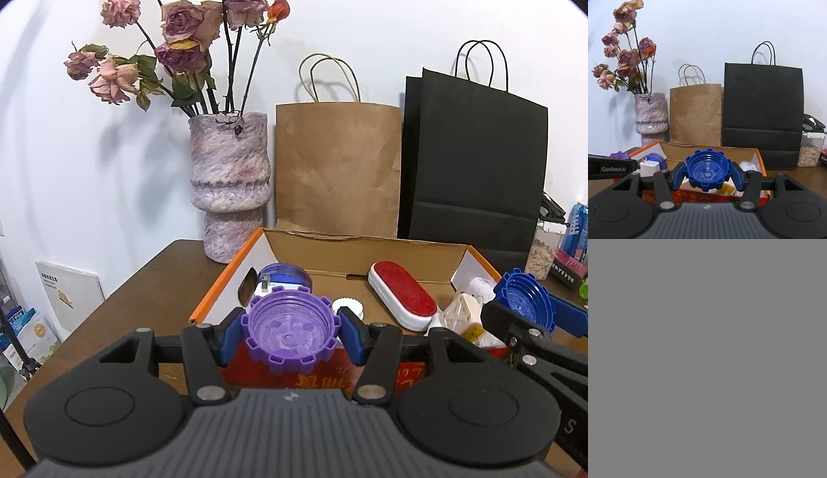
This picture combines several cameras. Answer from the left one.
From where the picture was taken, the black bag near x=472, y=162 is about 330 mm away.
In camera coordinates, the box near x=409, y=374 has a depth of 188 mm.
The estimated depth of the vase near x=230, y=184 from the camera is 378 mm.
From the lens, the brown bag near x=338, y=169 is about 407 mm away.
The camera sees the blue cap near x=524, y=300 at a depth of 134 mm.
Comparing how far the blue round jar near x=289, y=274 and pixel x=242, y=144 are from the camera, the nearer is the blue round jar near x=289, y=274.
The depth at the purple cap near x=292, y=331 is 142 mm.
The table near x=155, y=283 has a depth from the camera of 381 mm.
